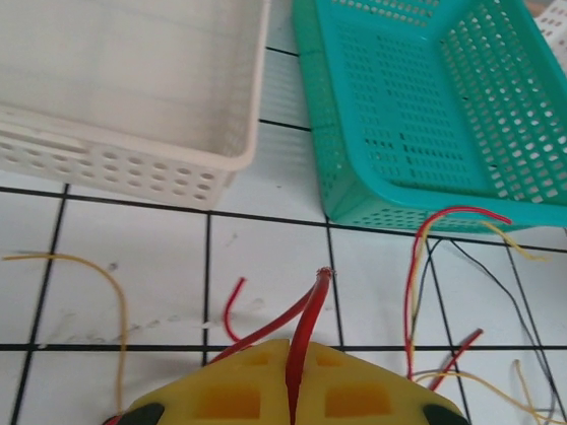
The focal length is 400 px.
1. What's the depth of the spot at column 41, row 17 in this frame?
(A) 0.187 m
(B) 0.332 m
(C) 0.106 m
(B) 0.332 m
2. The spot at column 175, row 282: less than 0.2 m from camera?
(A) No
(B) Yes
(A) No
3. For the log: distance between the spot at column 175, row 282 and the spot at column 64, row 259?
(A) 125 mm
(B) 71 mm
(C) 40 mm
(B) 71 mm
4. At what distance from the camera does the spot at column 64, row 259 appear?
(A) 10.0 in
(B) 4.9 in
(A) 10.0 in
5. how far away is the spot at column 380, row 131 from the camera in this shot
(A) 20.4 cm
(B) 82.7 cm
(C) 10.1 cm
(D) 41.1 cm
(D) 41.1 cm
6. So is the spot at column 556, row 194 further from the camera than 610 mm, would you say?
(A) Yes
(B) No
(B) No
